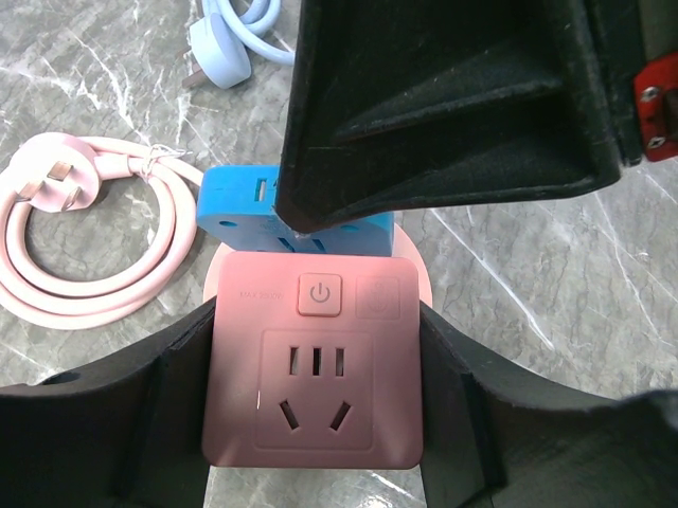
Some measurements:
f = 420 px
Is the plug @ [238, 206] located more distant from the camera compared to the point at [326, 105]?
yes
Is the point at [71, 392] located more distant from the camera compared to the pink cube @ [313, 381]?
no
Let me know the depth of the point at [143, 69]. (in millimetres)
245
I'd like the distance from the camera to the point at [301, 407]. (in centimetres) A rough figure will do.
11
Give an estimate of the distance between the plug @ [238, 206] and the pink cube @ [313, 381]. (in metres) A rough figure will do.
0.06
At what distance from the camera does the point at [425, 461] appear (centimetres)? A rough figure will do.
11
